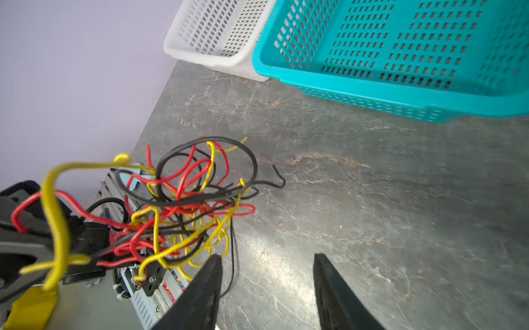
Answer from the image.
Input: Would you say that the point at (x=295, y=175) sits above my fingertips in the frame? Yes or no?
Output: Yes.
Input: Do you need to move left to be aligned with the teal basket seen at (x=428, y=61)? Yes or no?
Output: No.
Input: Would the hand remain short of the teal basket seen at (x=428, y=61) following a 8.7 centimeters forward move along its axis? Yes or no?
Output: Yes.
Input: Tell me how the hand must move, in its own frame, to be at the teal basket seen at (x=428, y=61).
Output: Right: 21.2 centimeters, up: 8.6 centimeters, forward: 20.3 centimeters.
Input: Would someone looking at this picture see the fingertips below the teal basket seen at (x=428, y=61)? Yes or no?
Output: Yes.
